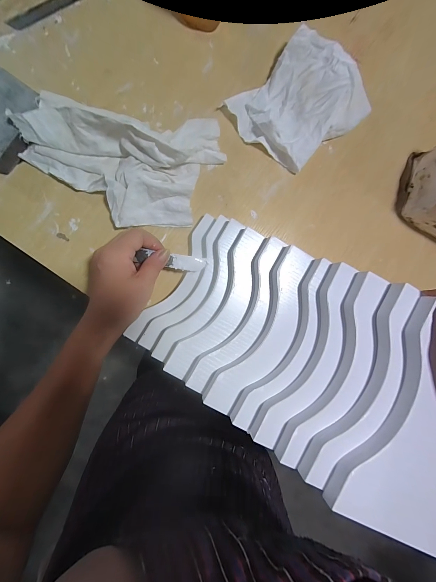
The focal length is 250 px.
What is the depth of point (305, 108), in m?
0.319
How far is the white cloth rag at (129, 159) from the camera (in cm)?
30.3
